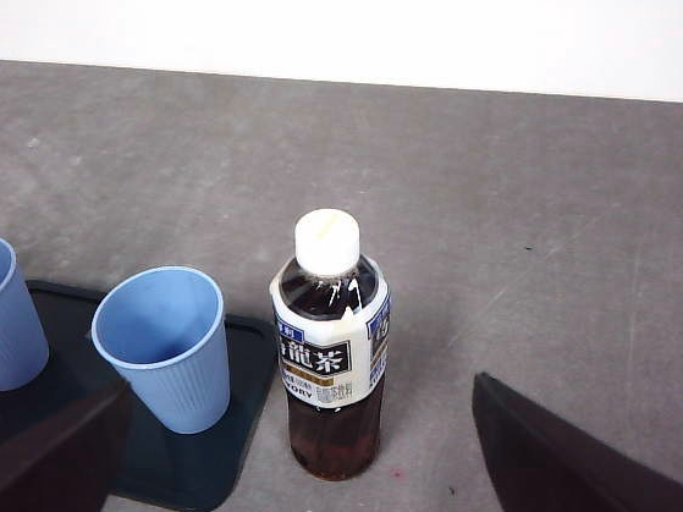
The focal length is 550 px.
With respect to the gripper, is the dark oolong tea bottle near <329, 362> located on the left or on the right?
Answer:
That's right.
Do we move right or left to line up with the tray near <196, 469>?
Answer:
It's left for the tray near <196, 469>.
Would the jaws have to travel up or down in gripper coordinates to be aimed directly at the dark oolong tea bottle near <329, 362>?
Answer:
The gripper should go down.
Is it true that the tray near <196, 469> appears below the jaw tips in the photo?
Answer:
Yes.
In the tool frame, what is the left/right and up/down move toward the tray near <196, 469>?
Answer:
You'd move 74 mm to the left and 202 mm down.
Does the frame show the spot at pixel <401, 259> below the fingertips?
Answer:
No.
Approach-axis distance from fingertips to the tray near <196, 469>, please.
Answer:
Approx. 201 mm.
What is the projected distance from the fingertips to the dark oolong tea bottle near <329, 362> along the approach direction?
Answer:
Roughly 137 mm.
